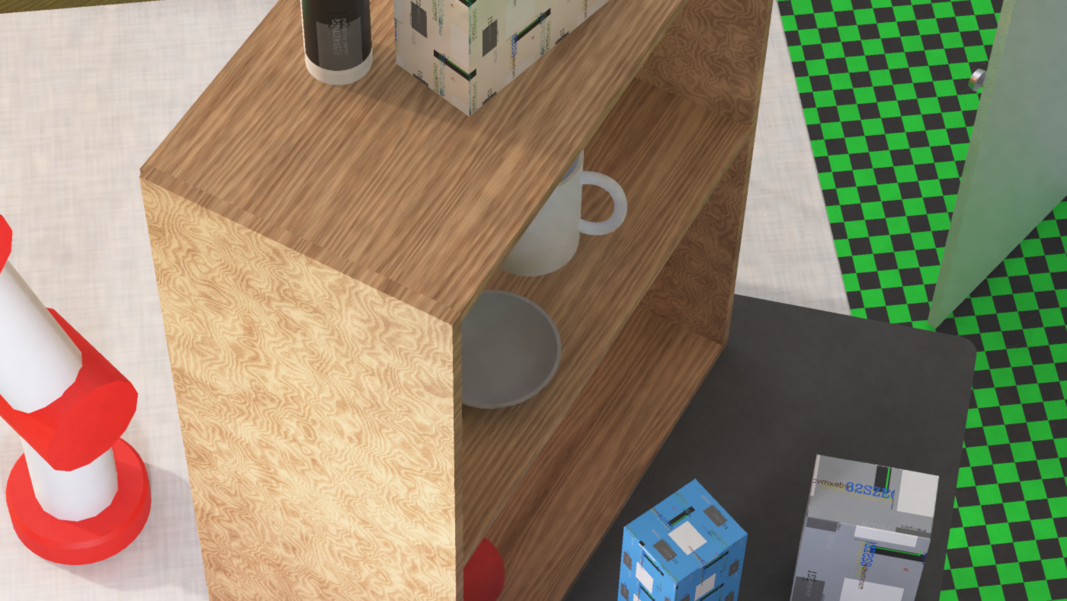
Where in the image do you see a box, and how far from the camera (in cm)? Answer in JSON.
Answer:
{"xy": [863, 532], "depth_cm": 218.4}

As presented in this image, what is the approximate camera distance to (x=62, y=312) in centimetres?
248.6

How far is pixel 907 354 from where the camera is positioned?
97.41 inches

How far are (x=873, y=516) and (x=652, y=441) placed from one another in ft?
0.92

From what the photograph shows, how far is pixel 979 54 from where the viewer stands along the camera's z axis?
380.7 cm

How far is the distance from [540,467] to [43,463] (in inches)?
17.18

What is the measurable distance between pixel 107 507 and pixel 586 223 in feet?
1.70

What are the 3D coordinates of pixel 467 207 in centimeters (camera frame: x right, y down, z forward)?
(-4.3, -6.0, 175.8)

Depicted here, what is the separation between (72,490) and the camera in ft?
7.47

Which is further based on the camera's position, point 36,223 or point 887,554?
point 36,223

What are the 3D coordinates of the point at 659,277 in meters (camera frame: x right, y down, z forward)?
(0.113, -0.021, 2.433)

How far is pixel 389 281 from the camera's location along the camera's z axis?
1.72m

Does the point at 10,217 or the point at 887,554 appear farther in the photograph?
the point at 10,217

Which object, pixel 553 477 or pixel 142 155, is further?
pixel 142 155

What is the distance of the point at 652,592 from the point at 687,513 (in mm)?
72

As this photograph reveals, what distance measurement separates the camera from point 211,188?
5.786ft

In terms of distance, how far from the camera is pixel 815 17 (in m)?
3.84

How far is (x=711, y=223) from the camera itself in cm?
233.2
